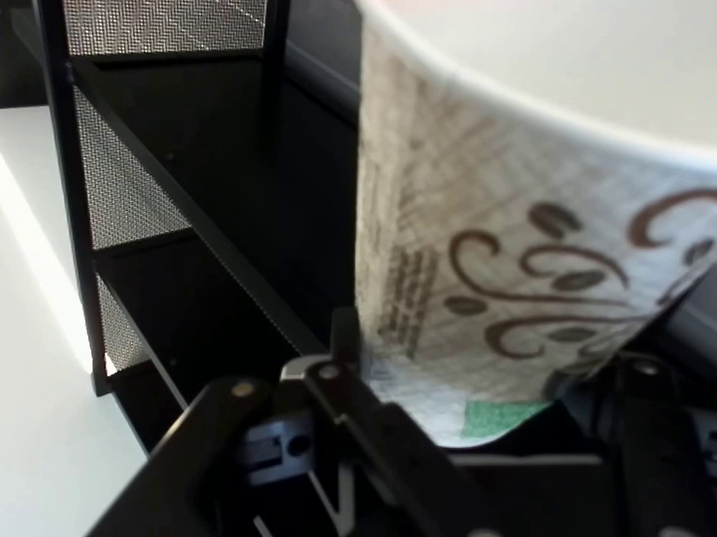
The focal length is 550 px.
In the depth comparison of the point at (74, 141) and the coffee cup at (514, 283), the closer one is the coffee cup at (514, 283).
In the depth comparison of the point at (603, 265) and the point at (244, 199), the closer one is the point at (603, 265).
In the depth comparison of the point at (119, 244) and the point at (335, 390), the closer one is the point at (335, 390).
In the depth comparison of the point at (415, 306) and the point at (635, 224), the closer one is the point at (635, 224).
